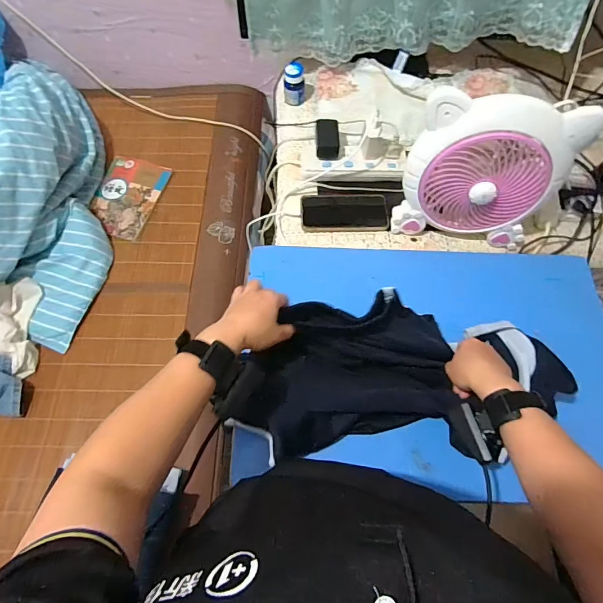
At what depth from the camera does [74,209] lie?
0.992m

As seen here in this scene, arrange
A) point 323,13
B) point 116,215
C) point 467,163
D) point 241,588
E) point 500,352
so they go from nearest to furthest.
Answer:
point 241,588
point 500,352
point 467,163
point 323,13
point 116,215

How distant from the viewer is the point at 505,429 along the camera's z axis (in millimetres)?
411

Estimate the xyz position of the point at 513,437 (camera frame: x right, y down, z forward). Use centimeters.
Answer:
(21.7, 13.9, 39.6)

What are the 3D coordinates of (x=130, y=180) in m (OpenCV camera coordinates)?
(-0.487, -0.345, 1.103)

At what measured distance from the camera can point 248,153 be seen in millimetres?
1178

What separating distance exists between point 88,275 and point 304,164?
627mm

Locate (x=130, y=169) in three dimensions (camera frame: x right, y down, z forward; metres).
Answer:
(-0.494, -0.382, 1.117)

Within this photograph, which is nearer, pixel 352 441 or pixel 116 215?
pixel 352 441

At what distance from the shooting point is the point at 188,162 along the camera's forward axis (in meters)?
1.147

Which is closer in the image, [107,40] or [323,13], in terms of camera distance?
[323,13]

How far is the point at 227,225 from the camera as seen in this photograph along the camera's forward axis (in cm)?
108.0

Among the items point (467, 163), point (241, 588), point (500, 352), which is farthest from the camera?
point (467, 163)

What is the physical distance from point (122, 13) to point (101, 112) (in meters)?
0.281

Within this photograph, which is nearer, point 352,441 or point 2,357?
point 352,441

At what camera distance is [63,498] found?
28.2cm

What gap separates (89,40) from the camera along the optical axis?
44.91 inches

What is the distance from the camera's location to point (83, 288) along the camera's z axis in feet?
3.206

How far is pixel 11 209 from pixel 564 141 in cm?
106.4

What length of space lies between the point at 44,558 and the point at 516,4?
3.384 ft

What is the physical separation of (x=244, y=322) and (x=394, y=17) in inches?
26.84

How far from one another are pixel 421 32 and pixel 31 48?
112.9 centimetres

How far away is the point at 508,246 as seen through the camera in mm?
698
